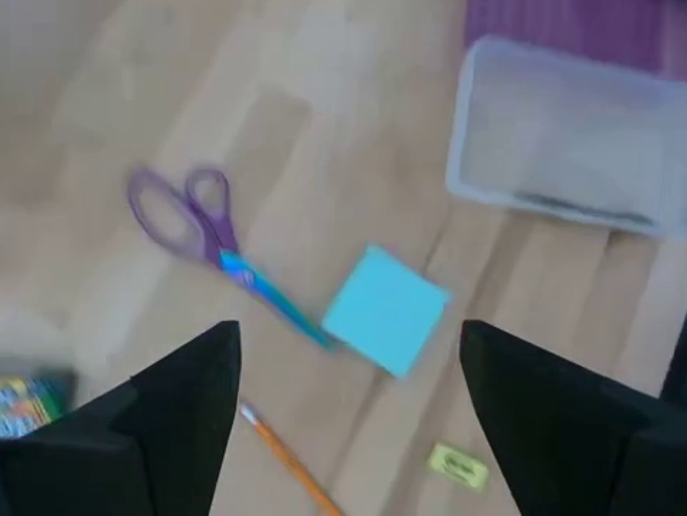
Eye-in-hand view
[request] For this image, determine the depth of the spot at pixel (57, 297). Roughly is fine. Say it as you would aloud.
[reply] thirty-four centimetres
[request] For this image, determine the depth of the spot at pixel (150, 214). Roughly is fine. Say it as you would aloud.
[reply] thirty-six centimetres
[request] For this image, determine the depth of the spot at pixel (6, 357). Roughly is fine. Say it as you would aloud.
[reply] thirty-two centimetres
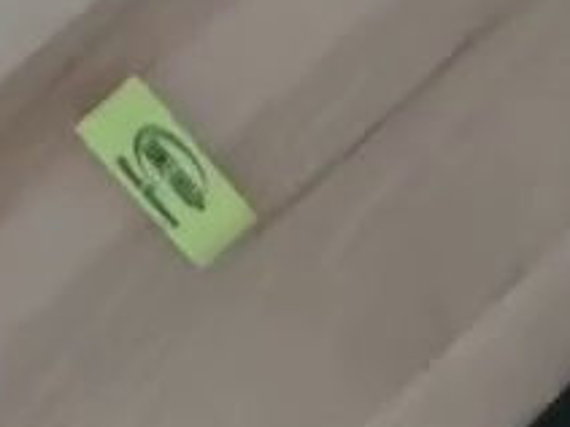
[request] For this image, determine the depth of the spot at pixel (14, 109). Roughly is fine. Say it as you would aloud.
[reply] twenty centimetres
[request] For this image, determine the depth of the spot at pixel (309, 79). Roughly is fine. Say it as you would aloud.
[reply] twenty-two centimetres
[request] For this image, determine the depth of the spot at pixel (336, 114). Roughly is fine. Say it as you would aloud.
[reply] twenty-three centimetres
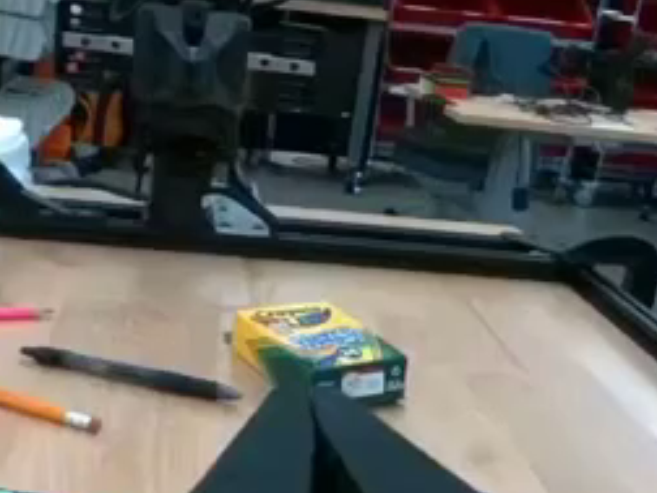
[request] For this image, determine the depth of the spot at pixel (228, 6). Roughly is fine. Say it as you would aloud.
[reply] fifty-nine centimetres
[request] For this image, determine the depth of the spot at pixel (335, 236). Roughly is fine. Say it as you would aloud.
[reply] eighty-two centimetres
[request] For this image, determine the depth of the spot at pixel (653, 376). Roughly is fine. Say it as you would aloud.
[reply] sixty-two centimetres
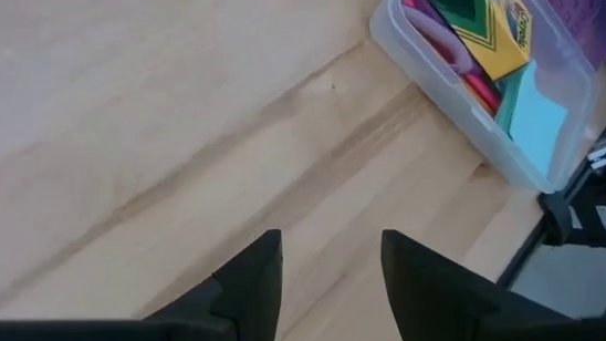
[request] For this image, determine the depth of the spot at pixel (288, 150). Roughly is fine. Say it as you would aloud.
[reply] twenty-three centimetres
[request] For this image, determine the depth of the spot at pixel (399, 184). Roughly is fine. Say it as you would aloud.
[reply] twenty-six centimetres
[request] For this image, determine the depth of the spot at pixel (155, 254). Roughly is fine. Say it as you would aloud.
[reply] nineteen centimetres
